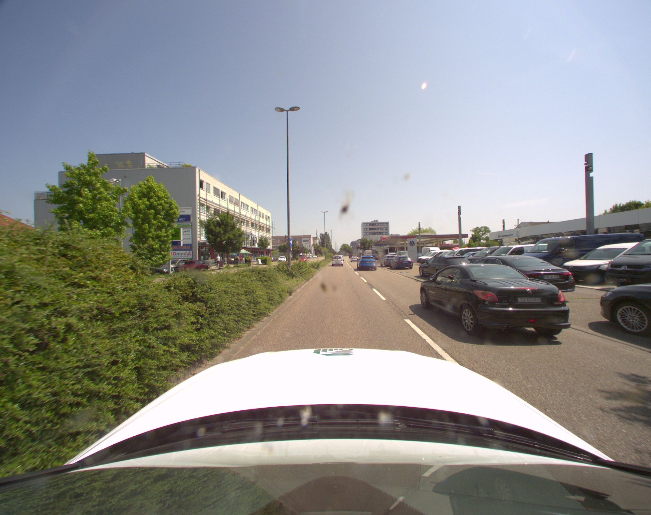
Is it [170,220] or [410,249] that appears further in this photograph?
[410,249]

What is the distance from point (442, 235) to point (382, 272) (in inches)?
1718

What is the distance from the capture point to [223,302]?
149 inches

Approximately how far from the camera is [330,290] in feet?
36.9

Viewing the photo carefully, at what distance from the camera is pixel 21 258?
1555mm

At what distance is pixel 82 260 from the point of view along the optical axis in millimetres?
2223

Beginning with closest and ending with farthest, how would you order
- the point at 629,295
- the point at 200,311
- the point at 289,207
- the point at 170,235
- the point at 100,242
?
1. the point at 100,242
2. the point at 200,311
3. the point at 629,295
4. the point at 289,207
5. the point at 170,235

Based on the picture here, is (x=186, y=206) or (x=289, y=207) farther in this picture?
(x=186, y=206)

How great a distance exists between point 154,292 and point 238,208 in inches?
1969

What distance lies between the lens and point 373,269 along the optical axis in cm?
2688

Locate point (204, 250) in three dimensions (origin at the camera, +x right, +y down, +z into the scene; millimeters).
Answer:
(-18831, -888, 36574)

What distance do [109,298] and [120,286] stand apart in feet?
1.09

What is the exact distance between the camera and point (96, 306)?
6.70ft

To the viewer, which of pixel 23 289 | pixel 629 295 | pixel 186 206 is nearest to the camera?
pixel 23 289

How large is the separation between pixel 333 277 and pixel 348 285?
431 cm

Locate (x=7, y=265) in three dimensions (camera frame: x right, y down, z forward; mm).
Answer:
(-2033, 58, 1534)

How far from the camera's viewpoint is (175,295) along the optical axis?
3.09 metres

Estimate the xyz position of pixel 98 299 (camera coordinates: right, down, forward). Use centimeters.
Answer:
(-191, 35, 201)

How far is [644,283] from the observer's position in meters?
4.85

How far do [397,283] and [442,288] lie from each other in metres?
7.88

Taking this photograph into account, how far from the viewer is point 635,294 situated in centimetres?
458

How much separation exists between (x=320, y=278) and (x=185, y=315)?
562 inches

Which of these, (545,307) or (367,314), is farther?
(367,314)
